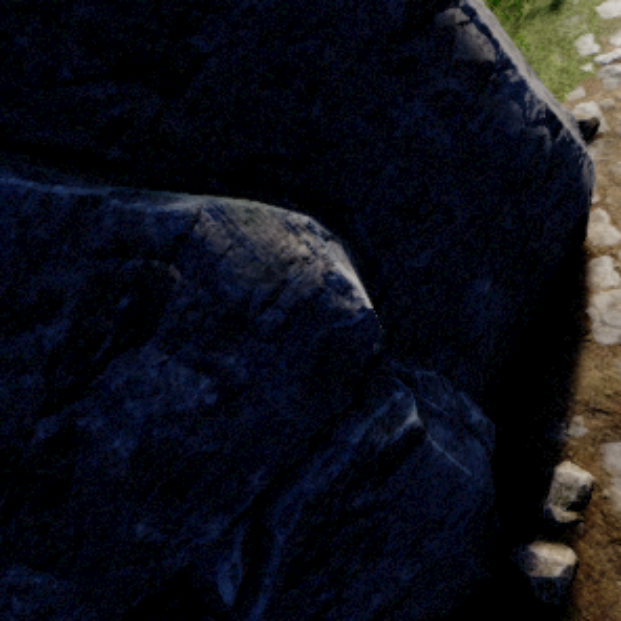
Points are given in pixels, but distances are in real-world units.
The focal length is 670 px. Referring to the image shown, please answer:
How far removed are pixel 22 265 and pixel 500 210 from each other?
6.27ft

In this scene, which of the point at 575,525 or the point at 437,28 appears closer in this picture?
the point at 437,28

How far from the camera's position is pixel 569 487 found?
314 centimetres

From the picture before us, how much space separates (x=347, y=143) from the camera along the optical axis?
7.35 ft

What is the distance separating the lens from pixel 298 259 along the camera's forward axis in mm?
2005

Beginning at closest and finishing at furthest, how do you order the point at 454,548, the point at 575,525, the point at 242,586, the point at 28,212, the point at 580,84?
the point at 28,212 < the point at 242,586 < the point at 454,548 < the point at 575,525 < the point at 580,84

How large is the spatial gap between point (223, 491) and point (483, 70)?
180 cm

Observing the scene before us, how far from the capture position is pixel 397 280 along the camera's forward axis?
2576 millimetres

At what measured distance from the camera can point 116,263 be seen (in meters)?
1.78

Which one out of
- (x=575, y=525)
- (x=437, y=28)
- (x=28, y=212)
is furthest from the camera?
(x=575, y=525)

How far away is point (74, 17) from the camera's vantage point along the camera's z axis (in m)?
1.70

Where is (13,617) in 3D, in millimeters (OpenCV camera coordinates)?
(-732, 762, 1739)

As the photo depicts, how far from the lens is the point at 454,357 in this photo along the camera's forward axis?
294cm

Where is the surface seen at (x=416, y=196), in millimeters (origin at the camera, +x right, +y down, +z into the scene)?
(405, -431, 2484)

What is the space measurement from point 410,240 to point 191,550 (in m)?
1.33

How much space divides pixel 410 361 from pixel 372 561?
769 mm

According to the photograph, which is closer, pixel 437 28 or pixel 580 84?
pixel 437 28

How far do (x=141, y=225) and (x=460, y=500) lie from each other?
1668mm

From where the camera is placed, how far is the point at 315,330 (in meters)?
2.05

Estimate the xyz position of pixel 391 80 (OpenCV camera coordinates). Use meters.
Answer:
(0.29, -0.80, 2.29)

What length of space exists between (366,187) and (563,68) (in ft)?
11.3

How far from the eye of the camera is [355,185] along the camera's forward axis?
2.32m
